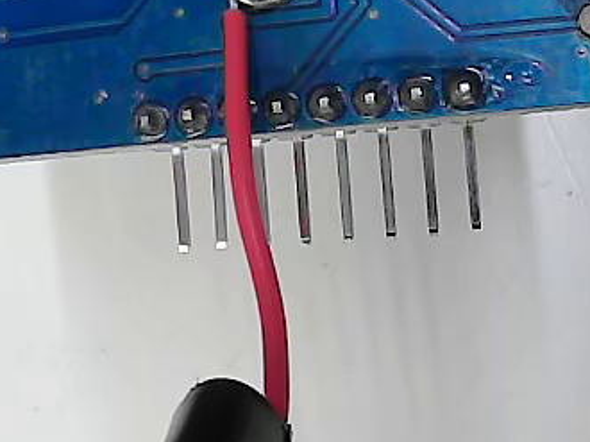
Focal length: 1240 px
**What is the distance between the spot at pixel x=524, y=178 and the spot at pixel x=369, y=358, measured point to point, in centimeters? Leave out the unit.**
4.3

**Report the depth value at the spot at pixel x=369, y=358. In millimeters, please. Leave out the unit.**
221

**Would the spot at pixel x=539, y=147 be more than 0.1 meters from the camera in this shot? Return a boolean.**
true

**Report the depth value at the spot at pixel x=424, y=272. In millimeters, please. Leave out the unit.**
219

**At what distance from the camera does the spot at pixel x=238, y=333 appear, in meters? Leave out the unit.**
0.225

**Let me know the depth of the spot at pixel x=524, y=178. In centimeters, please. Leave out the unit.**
21.6

